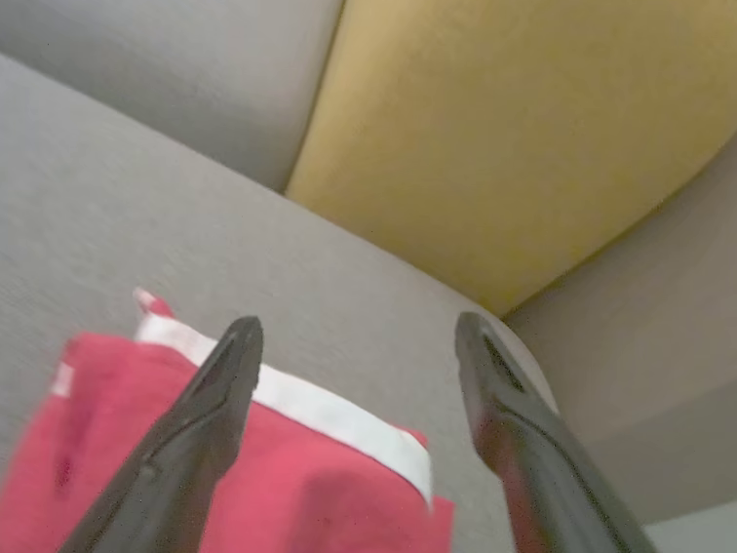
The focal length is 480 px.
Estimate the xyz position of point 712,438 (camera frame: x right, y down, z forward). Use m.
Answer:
(0.314, 0.148, 0.437)

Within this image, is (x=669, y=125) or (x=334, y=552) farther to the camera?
(x=669, y=125)

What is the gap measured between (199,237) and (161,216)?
2.6cm

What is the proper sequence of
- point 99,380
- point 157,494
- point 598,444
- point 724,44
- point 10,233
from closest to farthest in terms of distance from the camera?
point 157,494
point 99,380
point 10,233
point 724,44
point 598,444

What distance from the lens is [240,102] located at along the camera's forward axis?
1.631ft

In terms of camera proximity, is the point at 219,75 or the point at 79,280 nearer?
the point at 79,280

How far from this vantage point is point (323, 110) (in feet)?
1.732

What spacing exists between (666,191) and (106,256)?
468 millimetres

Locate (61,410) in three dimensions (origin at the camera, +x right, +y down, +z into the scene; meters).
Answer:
(-0.093, 0.041, 0.140)

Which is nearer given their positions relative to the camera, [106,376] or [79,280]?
[106,376]

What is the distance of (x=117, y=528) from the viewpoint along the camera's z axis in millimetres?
58

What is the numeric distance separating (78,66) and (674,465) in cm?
69.2

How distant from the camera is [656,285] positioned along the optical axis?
46.3 centimetres

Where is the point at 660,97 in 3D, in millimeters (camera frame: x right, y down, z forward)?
(232, -143, 389)

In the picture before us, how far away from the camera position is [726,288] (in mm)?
407

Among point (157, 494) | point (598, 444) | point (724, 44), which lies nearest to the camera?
point (157, 494)

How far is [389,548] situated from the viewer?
180mm

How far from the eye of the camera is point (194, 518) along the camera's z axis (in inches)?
2.77

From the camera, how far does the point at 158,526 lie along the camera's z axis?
0.060m

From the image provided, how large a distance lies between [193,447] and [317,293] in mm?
258

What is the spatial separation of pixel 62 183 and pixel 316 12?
1.869 feet

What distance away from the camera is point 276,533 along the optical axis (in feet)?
0.482

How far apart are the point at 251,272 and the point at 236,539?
186 mm
